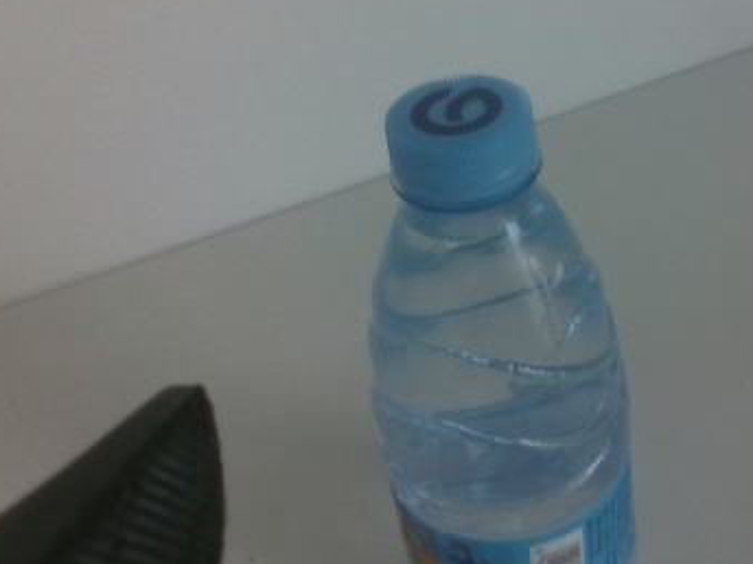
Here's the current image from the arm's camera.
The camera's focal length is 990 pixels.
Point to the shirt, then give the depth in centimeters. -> I don't see the shirt anywhere in the frame.
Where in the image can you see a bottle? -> (500, 379)
